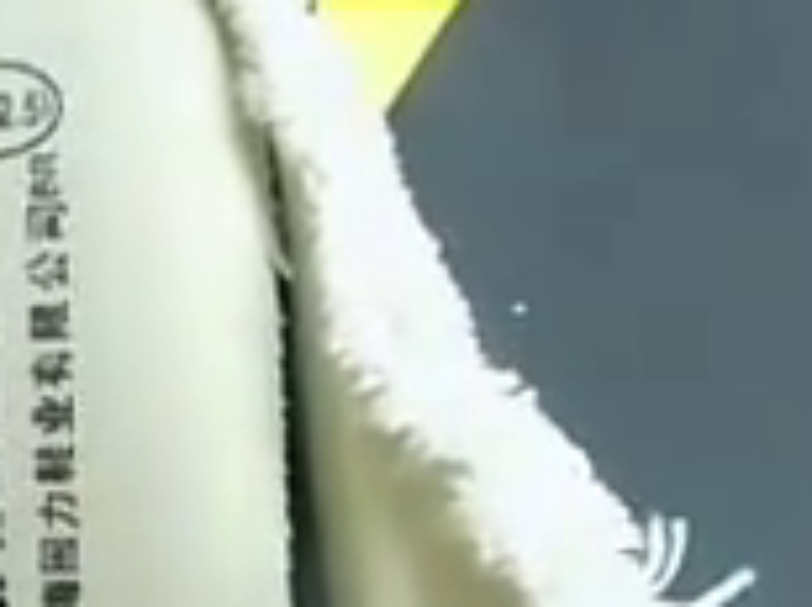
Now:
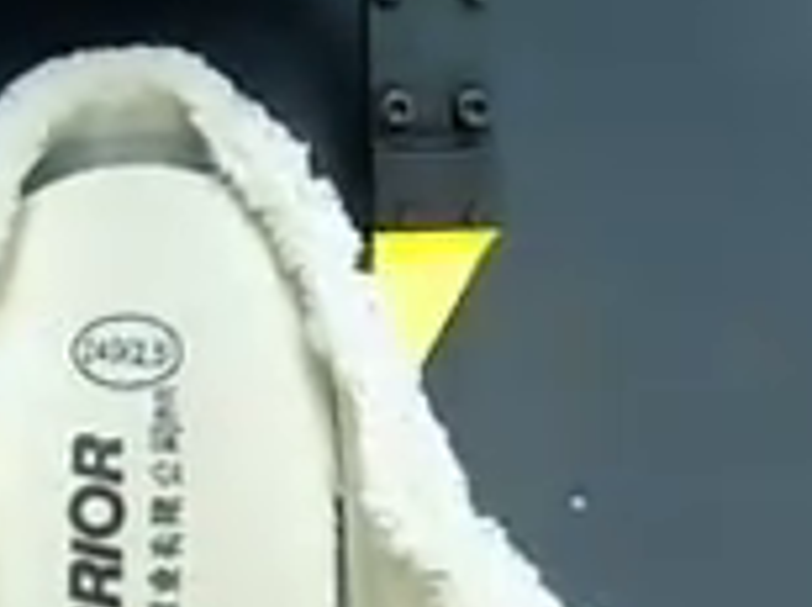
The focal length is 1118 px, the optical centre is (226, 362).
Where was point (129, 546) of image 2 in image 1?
[3, 373]
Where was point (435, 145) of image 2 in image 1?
out of view
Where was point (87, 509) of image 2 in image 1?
out of view
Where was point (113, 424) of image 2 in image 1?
out of view
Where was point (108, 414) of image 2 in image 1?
out of view
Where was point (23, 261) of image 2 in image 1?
out of view
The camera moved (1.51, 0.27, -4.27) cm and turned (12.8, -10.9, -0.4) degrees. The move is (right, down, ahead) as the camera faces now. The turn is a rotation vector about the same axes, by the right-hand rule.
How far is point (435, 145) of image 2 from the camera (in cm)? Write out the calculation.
In image 1: out of view, so can't triangulate
Depth ≈ 17.0 cm
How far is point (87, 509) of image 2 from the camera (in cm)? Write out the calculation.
In image 1: out of view, so can't triangulate
Depth ≈ 16.8 cm
